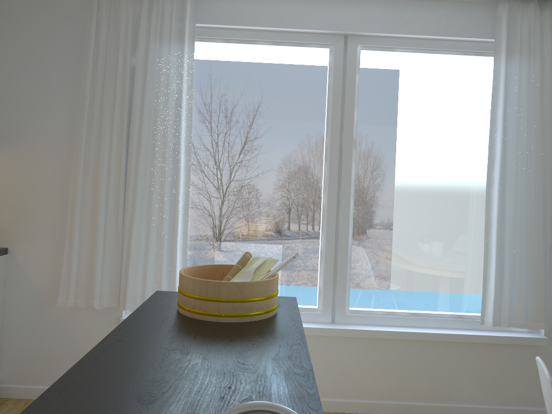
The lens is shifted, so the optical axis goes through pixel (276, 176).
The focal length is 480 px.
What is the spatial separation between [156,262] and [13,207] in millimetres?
1015

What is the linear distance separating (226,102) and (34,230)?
149cm

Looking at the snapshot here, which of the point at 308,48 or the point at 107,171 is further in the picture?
the point at 308,48

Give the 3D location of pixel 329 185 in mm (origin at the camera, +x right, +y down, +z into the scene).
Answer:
(352, 58, 3162)

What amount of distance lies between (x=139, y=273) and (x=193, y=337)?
1625 mm

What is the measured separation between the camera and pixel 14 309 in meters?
3.06

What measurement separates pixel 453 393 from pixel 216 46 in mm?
2753

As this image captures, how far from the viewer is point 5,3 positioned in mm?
3106

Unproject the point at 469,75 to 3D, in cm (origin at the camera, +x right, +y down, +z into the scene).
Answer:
(131, -69, 323)

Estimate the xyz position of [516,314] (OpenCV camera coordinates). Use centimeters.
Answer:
(150, 86, 298)

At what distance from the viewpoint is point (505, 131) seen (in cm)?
310

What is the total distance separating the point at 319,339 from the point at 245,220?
2.96ft

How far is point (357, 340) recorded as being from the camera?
3.08 m

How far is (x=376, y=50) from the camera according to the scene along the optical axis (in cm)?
321

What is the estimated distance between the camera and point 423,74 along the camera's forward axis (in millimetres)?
3220

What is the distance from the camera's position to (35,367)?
10.0 ft

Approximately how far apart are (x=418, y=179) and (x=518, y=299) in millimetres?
959

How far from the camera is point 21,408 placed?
2.91m

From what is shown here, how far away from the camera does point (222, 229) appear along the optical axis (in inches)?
125
